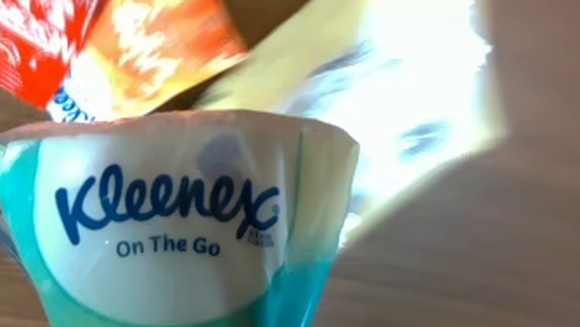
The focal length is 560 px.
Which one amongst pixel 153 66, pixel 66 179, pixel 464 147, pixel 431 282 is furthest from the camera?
pixel 431 282

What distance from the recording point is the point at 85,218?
0.064 meters

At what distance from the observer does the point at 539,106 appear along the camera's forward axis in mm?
336

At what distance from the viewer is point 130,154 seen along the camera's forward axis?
0.204ft

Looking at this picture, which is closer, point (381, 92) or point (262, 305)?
point (262, 305)

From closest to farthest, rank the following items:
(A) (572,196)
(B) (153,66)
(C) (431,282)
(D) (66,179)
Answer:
(D) (66,179) → (B) (153,66) → (C) (431,282) → (A) (572,196)

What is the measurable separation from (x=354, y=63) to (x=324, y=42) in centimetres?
1.5

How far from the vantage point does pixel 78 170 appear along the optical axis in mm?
63

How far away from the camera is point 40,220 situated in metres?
0.064

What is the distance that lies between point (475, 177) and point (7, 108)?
0.816 feet

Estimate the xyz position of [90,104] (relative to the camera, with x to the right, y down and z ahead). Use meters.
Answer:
(-0.070, -0.021, 0.188)

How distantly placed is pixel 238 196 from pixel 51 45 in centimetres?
13.9

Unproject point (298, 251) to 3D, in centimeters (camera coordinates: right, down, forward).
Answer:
(0.1, 1.1, 7.1)

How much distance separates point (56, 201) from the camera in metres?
0.064

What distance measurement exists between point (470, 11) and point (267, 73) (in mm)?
116

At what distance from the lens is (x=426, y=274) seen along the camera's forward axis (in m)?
0.343

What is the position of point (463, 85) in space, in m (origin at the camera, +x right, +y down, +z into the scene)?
(0.082, -0.038, 0.289)

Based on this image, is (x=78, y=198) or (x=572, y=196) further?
(x=572, y=196)

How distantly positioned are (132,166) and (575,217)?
378 mm

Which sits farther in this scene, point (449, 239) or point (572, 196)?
point (572, 196)

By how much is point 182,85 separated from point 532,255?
27.3cm

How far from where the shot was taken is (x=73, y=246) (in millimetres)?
64

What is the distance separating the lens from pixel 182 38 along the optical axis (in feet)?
0.638
